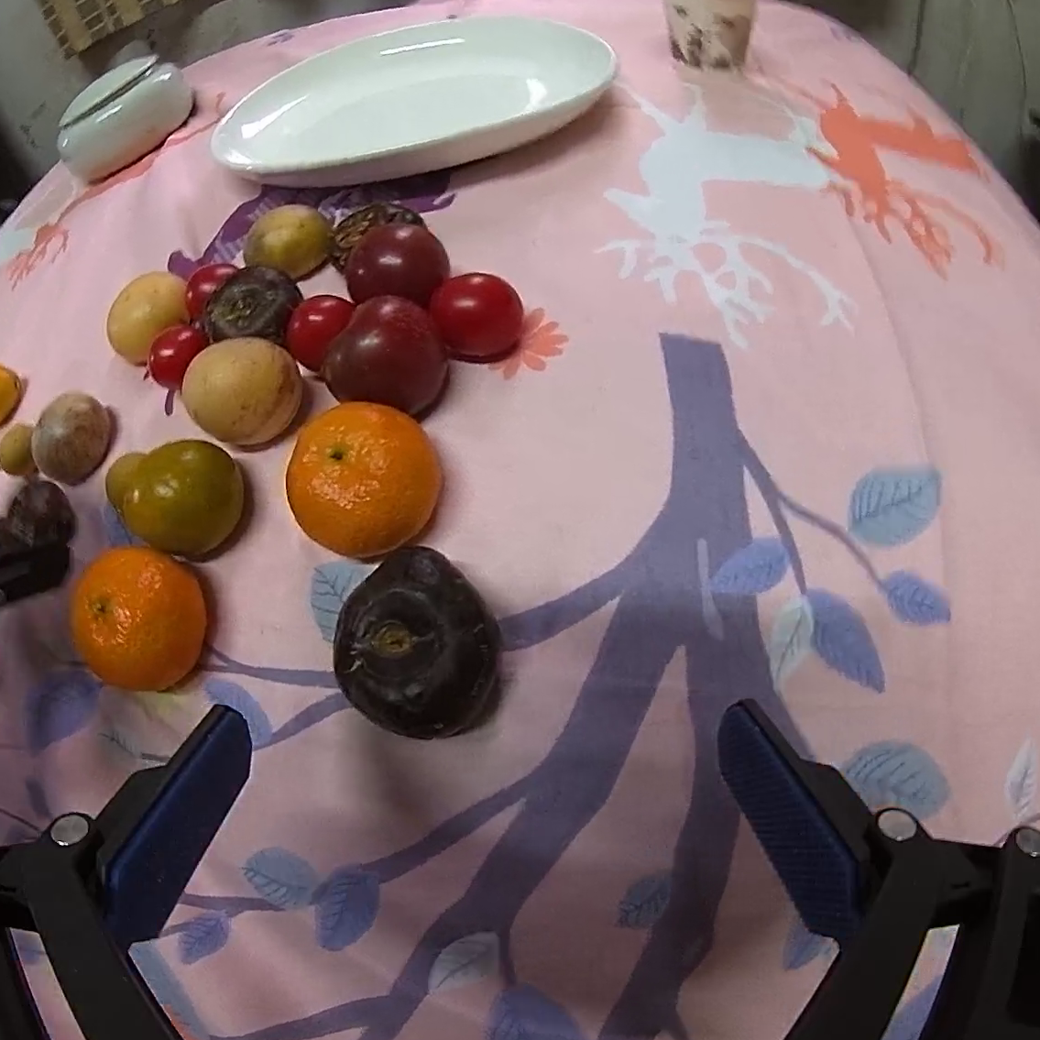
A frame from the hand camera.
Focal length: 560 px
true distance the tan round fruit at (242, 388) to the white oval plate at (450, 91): 27.9cm
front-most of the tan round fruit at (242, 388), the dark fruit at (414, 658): The dark fruit
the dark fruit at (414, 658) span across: 4.7cm
